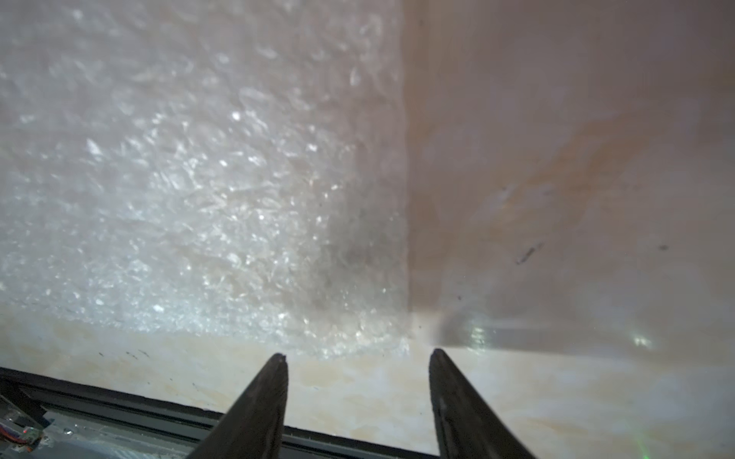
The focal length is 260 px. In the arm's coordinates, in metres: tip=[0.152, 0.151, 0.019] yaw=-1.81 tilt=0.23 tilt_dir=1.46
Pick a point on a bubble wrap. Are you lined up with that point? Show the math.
Bubble wrap: at (203, 150)
Where the gripper would land: (370, 329)
Offset right in the image ≈ -0.054 m
Offset up in the image ≈ 0.069 m
Image right, in the arm's axes = (cos(yaw), sin(yaw)) = (cos(-1.81), sin(-1.81)) = (-0.237, -0.972)
Image up, in the arm's axes = (-sin(yaw), cos(yaw)) = (0.972, -0.237)
Move = offset right × image right + offset up × image up = -0.054 × (-0.237, -0.972) + 0.069 × (0.972, -0.237) = (0.080, 0.036) m
New position = tip + move = (0.152, 0.151) + (0.080, 0.036) = (0.232, 0.187) m
Distance to move = √(0.080² + 0.036²) = 0.088 m
Lined up (within 0.02 m)? 0.088 ≥ 0.02, so no
